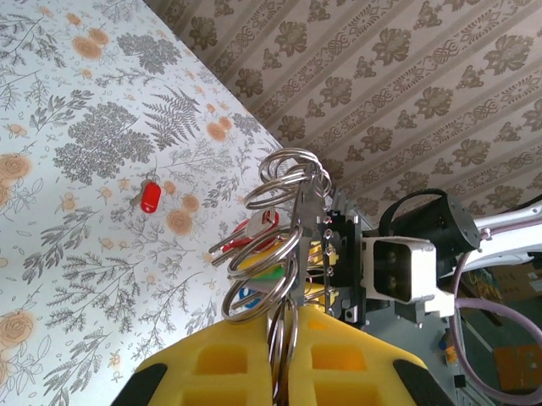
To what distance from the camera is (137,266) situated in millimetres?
406

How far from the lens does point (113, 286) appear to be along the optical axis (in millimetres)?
377

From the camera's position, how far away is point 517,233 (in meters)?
0.401

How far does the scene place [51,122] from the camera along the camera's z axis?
0.413 m

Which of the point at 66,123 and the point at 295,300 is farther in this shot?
the point at 66,123

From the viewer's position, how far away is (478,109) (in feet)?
2.102

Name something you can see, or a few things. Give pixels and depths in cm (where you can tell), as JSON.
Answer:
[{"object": "loose red-tagged key", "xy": [151, 196], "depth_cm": 45.7}, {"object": "keyring", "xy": [290, 244]}]

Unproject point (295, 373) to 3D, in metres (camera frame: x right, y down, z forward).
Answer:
(0.004, 0.032, 0.061)

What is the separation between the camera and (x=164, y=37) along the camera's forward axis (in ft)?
2.107

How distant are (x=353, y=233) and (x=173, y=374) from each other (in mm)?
231

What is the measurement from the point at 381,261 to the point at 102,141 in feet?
1.300

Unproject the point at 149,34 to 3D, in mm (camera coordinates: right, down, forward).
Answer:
(-234, -319, 616)

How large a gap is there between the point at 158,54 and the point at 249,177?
0.283 meters

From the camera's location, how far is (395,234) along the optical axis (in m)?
0.322

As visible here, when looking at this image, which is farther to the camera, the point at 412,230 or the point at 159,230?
the point at 159,230

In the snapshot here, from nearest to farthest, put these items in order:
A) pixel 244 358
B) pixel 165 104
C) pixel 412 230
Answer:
pixel 244 358, pixel 412 230, pixel 165 104

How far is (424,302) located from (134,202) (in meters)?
0.368

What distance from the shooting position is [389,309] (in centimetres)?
74.8
